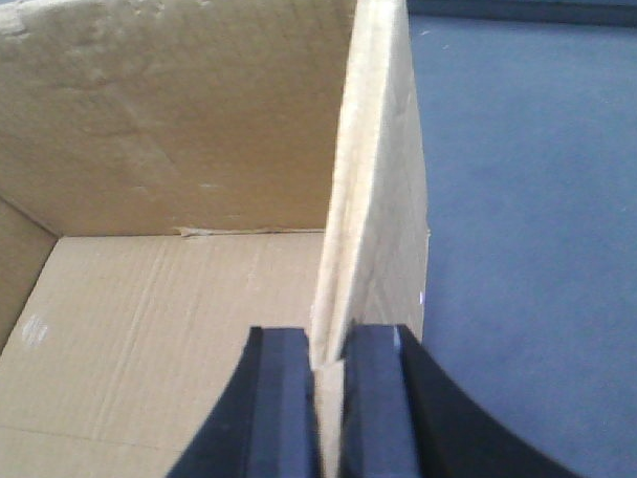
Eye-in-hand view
what depth is the spot at [49, 378] at

357 mm.

Compute the depth of the belt at [533, 248] in camera coordinates.

581 mm.

What's nearer the camera in this picture, the spot at [326, 47] or the spot at [452, 215]?

The spot at [326, 47].

Tell me how far it is between the belt at [533, 248] and the spot at [452, 215].

96 mm.

